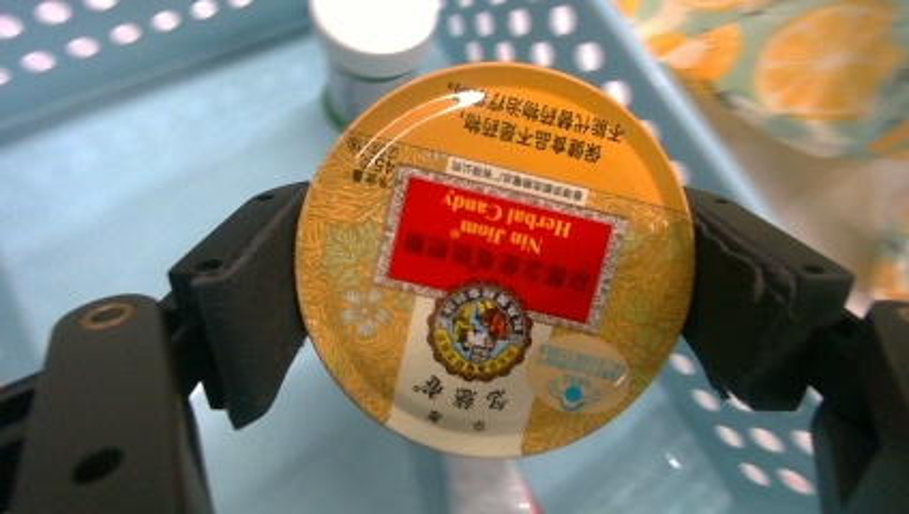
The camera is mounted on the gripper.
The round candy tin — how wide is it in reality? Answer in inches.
2.8 inches

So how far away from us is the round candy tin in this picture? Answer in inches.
3.1 inches

